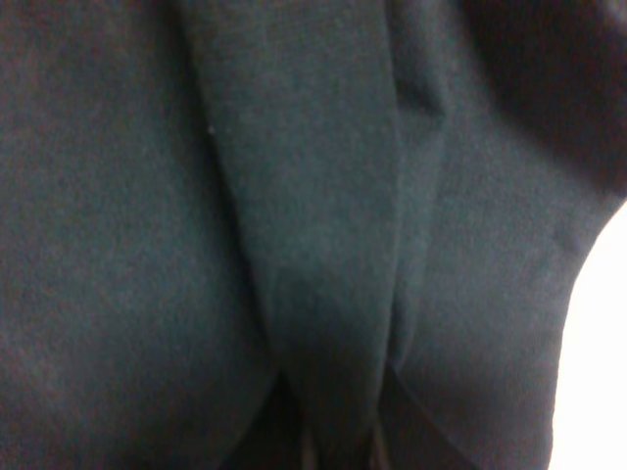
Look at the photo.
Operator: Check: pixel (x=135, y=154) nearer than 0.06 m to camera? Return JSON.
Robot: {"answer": false}
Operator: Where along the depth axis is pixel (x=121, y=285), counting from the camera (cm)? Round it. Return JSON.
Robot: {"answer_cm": 12}
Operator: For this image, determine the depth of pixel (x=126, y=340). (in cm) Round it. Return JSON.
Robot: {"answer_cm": 12}
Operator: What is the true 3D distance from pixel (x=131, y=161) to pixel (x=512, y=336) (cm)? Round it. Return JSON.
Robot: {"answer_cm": 10}
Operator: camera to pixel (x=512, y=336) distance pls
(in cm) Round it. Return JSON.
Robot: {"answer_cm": 15}
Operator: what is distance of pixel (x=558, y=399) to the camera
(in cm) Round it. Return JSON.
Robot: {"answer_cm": 10}
